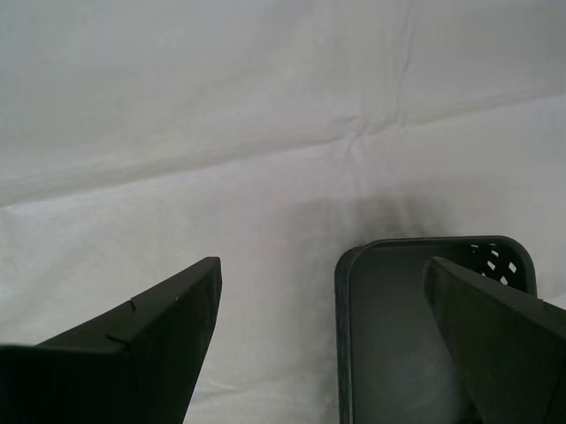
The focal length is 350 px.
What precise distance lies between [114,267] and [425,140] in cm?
27.2

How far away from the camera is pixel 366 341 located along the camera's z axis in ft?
0.91

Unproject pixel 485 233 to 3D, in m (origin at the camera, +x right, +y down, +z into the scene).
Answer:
(0.166, 0.016, 0.293)

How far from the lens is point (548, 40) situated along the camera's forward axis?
0.31 meters

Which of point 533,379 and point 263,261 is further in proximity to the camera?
point 263,261

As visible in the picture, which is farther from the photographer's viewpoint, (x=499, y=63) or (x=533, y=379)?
(x=499, y=63)

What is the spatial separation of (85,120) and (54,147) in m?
0.03

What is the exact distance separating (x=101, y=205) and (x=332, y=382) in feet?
0.75

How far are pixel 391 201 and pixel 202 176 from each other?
0.507 ft

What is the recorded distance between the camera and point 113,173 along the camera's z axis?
27.1 cm

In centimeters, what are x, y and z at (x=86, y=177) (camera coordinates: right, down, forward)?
(-15.9, -2.9, 26.8)

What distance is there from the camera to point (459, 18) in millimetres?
304

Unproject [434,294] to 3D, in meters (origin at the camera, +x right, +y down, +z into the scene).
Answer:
(0.041, 0.023, 0.099)

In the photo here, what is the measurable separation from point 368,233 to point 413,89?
0.426ft

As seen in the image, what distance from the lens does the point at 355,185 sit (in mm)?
285

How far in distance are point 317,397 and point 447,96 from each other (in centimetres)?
27.3

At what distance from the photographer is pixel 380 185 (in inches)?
11.31

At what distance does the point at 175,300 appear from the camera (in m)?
0.07

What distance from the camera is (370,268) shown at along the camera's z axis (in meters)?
0.28

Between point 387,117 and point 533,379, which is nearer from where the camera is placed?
point 533,379

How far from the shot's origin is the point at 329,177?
0.931 feet
